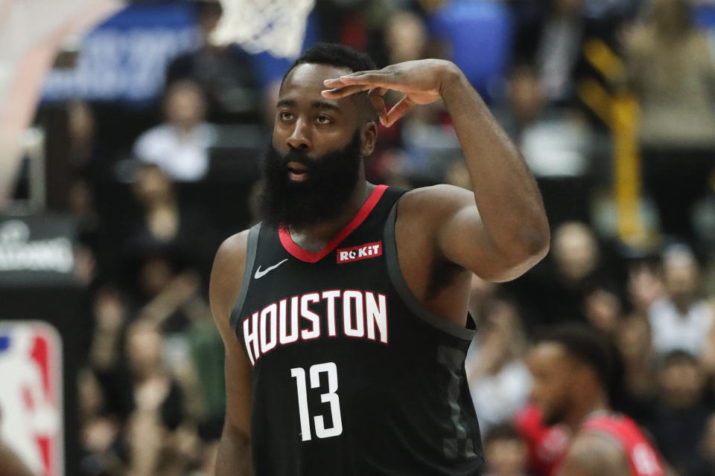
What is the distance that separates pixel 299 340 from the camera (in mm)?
6844

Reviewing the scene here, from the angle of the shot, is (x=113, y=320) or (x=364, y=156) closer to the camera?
(x=364, y=156)

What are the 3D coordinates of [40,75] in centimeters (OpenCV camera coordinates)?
(-173, -89, 1313)

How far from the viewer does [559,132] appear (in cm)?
2403

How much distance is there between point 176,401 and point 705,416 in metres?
4.07

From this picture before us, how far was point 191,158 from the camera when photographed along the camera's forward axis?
71.1 feet

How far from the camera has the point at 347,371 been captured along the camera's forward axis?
6.74 metres

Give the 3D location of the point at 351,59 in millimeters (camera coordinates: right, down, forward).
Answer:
(-19, -538, 7234)

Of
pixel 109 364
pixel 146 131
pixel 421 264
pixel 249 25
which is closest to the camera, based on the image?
pixel 421 264

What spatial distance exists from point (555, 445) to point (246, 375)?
969 centimetres

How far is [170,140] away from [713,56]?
20.2 feet

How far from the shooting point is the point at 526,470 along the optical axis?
16953 mm

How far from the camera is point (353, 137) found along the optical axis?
23.0 ft

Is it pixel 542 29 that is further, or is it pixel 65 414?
pixel 542 29

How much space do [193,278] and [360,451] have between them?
13370 mm

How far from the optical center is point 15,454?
7.65 m

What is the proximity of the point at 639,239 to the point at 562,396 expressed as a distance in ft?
41.3

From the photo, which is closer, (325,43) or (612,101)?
(325,43)

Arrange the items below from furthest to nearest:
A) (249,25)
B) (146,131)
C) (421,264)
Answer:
(146,131), (249,25), (421,264)

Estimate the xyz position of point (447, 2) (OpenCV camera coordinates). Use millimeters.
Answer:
(947, -2488, 25406)

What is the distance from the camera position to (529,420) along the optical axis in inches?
680

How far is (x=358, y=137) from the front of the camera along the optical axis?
705cm

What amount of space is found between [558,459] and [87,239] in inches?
220
